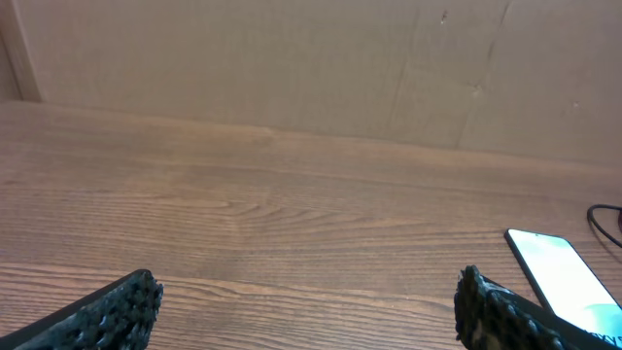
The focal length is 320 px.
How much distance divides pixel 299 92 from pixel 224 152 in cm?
18.4

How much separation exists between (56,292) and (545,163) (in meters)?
0.776

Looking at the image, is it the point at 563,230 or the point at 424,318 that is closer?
the point at 424,318

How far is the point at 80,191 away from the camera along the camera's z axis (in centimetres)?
38.6

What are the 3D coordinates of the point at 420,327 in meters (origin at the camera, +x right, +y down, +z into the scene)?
(0.095, 0.134, 0.277)

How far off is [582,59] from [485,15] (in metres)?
0.203

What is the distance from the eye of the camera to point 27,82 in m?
0.590

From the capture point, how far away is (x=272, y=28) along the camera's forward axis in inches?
21.15

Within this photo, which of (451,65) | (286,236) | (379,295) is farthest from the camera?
(451,65)

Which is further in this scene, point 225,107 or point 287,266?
point 225,107

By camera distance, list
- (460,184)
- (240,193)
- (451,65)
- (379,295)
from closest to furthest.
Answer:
(379,295)
(240,193)
(460,184)
(451,65)

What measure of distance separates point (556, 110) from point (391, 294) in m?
0.546

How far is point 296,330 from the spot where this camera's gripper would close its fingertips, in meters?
0.192

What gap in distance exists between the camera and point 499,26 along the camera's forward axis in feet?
1.740

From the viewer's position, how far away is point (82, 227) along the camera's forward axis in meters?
0.335

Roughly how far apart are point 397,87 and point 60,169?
1.787 ft

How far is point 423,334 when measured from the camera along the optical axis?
27.0 centimetres

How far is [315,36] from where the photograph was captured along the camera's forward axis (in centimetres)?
54.2

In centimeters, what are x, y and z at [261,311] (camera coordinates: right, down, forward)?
(-4.3, 11.8, 27.2)

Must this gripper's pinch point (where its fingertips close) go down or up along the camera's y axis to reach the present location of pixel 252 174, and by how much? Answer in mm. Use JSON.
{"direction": "up", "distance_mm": 35}

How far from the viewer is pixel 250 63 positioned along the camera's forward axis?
0.566 metres

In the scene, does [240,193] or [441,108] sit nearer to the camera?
[240,193]

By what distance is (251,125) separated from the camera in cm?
61.4

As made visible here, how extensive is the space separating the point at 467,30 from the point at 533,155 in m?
0.301

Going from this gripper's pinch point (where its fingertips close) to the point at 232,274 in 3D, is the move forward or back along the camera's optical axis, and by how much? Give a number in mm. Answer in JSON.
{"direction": "forward", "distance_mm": 208}

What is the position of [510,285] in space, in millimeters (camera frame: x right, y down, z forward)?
(210, 116, 331)

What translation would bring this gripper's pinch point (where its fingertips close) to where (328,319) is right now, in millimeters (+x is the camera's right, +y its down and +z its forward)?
(15, 91, 178)
